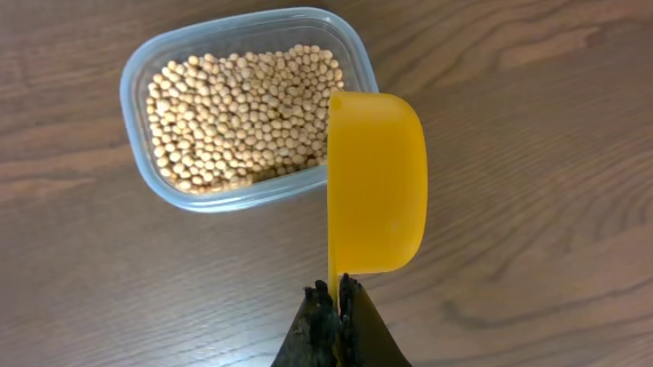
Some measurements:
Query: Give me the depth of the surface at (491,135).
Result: About 34.2 centimeters.
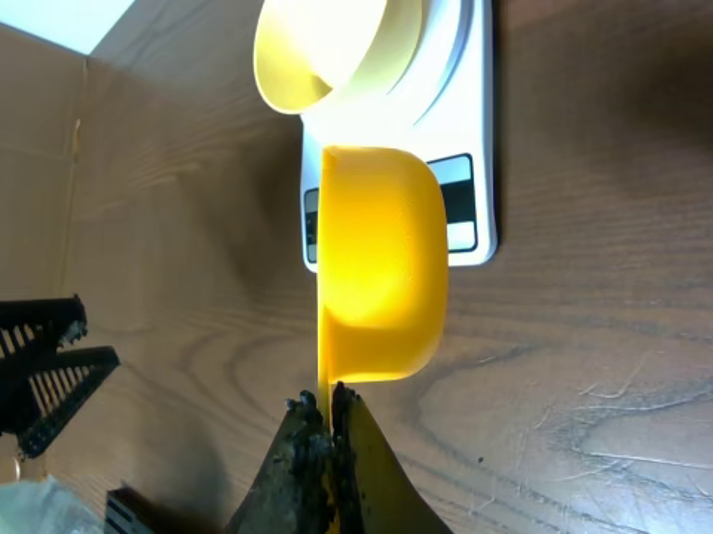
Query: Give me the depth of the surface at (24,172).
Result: About 82.3 centimeters.
